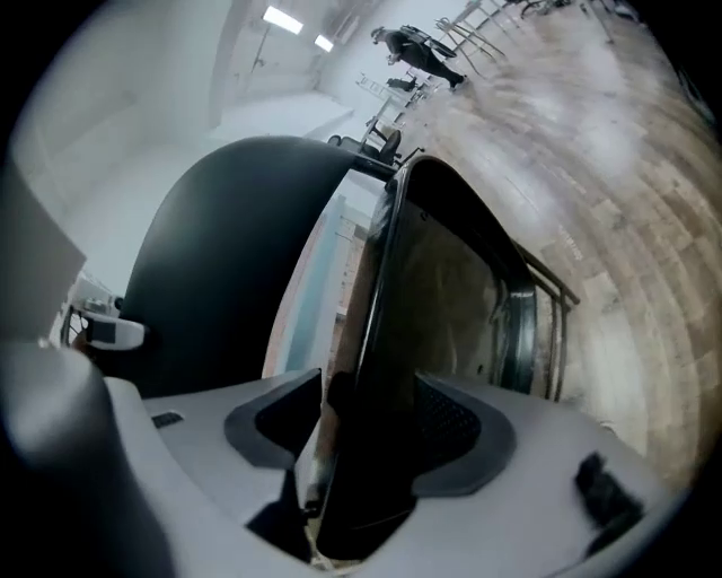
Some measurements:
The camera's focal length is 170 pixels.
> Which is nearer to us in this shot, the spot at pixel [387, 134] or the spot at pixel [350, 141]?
Going with the spot at pixel [350, 141].
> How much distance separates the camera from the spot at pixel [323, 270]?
The spot at pixel [323, 270] sits about 36.5 centimetres away.
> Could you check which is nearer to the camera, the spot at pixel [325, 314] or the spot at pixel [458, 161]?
The spot at pixel [325, 314] is closest.
